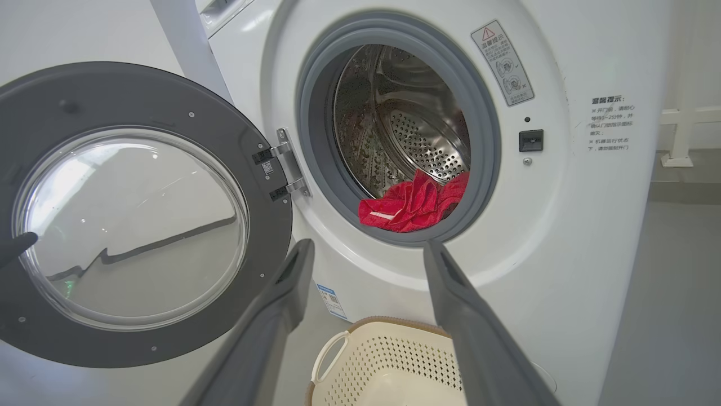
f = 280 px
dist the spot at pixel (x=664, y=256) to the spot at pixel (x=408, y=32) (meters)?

0.760 meters

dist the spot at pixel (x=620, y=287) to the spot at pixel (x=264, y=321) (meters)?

0.344 meters

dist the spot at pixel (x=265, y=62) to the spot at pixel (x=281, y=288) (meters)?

0.422 meters

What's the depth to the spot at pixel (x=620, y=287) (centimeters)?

26.2 centimeters

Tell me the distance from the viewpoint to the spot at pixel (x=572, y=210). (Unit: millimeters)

257 millimeters

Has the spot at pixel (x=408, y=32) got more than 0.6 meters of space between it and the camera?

no

